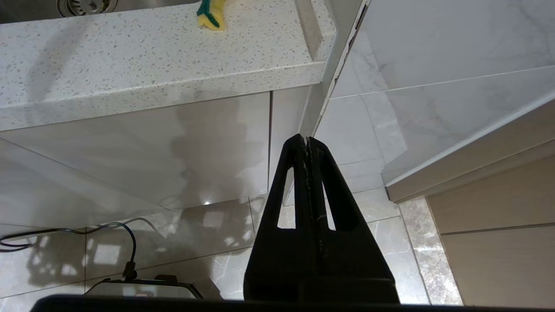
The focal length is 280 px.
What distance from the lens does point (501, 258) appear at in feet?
2.338

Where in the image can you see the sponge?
(211, 13)

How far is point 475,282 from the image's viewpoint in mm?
820

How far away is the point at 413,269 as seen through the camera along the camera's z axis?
955 mm

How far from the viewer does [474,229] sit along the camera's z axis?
0.774 meters

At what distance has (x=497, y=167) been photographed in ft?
1.995

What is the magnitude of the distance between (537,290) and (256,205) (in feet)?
2.568

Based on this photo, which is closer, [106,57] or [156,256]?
[106,57]

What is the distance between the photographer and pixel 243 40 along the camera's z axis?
0.981 ft

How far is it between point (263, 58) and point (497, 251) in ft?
2.640

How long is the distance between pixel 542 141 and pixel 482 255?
41.9cm

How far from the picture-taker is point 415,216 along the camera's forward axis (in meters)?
1.005

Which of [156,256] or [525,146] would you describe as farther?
[156,256]

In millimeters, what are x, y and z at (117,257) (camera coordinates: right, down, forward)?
(-541, 335, 921)

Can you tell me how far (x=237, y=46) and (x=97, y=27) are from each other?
15.3 cm

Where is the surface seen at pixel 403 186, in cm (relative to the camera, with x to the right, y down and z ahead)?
(41.0, 9.5, 90.9)

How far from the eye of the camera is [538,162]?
0.557 meters

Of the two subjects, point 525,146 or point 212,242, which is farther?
point 212,242
